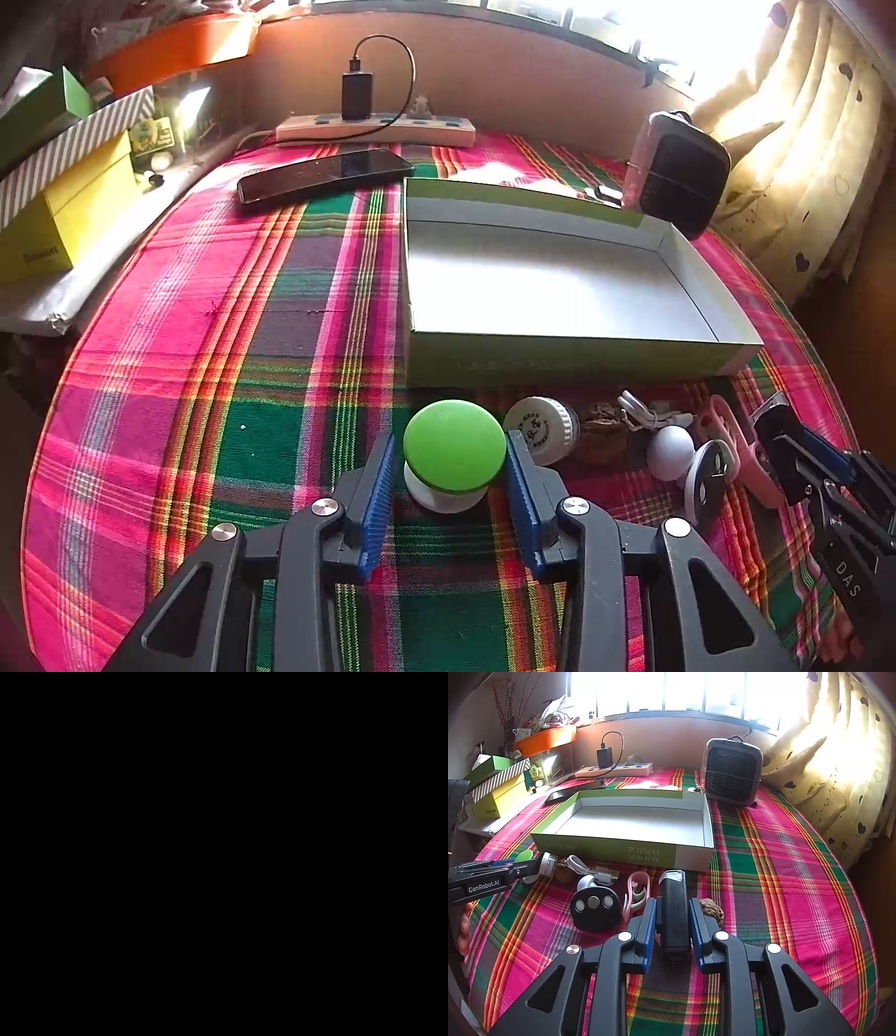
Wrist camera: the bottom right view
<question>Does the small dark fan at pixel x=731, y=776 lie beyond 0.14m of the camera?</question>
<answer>Yes</answer>
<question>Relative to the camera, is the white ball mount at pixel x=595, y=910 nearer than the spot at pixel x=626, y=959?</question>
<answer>No</answer>
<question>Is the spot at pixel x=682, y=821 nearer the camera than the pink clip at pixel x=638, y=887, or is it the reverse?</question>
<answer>The pink clip at pixel x=638, y=887</answer>
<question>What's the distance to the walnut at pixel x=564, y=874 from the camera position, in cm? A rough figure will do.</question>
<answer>16cm</answer>
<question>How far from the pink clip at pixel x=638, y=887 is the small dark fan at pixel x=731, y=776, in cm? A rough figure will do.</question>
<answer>26cm</answer>
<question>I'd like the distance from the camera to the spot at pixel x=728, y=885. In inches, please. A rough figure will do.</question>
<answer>7in</answer>
